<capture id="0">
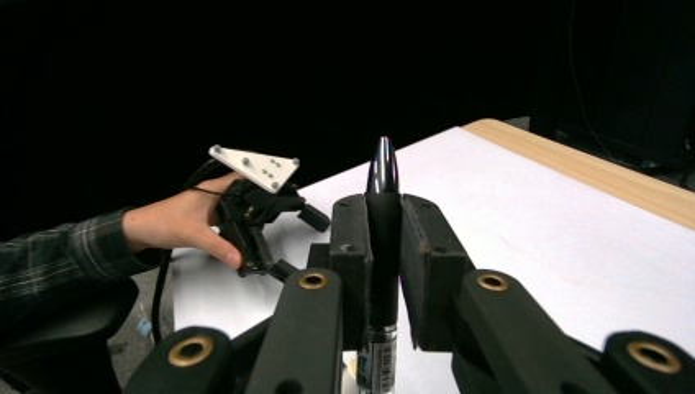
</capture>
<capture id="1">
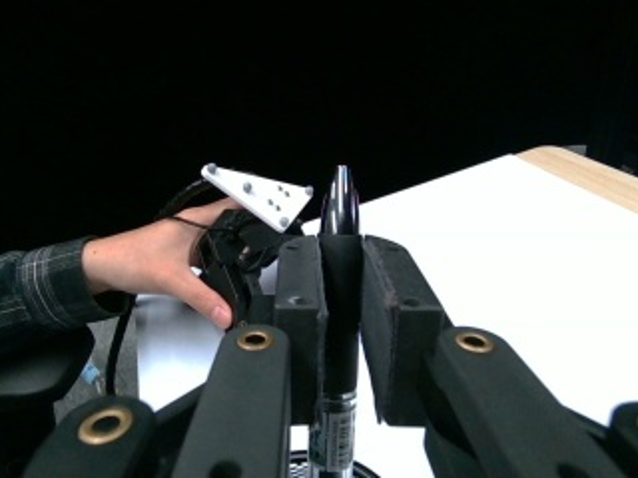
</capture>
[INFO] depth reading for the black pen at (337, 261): 11 centimetres
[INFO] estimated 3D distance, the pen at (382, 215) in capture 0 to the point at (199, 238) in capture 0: 31 centimetres
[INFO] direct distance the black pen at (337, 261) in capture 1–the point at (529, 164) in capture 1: 53 centimetres
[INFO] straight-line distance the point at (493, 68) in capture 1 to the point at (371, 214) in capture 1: 81 centimetres
